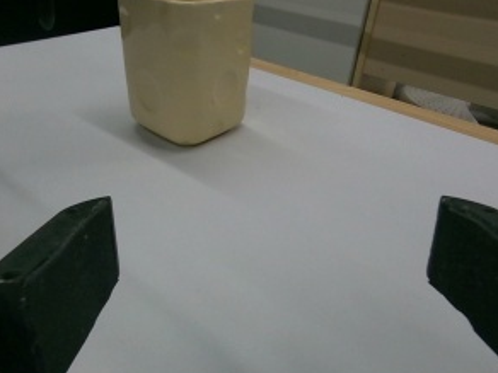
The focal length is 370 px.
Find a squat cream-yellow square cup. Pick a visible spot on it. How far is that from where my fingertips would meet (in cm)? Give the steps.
Where the fingertips would meet: pixel (270, 212), depth ≈ 11.2 cm
Squat cream-yellow square cup: pixel (185, 24), depth ≈ 24.1 cm
Forward = object depth − fingertip depth = 24.1 − 11.2 = 12.9 cm
Right of the fingertips ≈ -4.6 cm
Down from the fingertips ≈ -11.5 cm
Straight-line distance = √(forward² + right² + down²) = √(12.9² + (-4.6)² + (-11.5)²) = 17.9 cm
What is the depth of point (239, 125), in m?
0.344
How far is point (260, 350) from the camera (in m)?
0.164
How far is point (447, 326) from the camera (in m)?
0.180
